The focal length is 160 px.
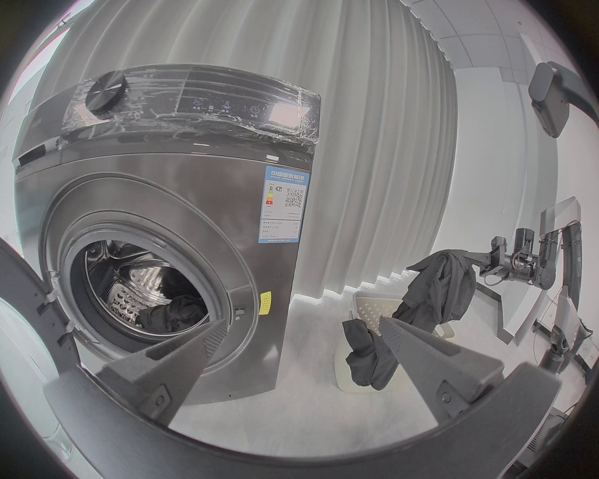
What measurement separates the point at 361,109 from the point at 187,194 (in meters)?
0.88

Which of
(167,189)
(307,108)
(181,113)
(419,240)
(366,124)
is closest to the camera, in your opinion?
(181,113)

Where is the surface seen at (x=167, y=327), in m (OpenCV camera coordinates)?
(-0.376, 0.253, 0.348)

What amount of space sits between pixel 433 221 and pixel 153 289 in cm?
235.7

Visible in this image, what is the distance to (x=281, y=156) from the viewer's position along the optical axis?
200 mm

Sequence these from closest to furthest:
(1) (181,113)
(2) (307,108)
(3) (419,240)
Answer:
(1) (181,113)
(2) (307,108)
(3) (419,240)

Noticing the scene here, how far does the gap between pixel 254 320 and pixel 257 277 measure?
4.04 inches

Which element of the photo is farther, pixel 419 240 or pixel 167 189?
pixel 419 240

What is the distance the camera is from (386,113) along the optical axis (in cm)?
71.5

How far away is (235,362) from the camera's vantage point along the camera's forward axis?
311mm

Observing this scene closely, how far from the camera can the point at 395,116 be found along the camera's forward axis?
75.5 centimetres

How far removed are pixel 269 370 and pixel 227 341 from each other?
7.56 inches

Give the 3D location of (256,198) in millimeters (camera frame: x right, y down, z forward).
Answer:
(-56, -55, 209)

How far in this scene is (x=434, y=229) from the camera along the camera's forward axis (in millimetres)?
1631

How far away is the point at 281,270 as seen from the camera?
0.27m

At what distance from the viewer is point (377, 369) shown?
32.9 centimetres

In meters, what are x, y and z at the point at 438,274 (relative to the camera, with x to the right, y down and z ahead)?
(0.248, 0.062, 0.230)

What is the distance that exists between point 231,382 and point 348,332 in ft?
1.21

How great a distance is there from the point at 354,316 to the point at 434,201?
1.66m

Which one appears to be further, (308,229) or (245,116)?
(308,229)

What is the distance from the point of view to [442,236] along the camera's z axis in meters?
1.64

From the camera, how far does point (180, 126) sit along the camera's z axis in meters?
0.13

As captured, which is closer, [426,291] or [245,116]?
[245,116]
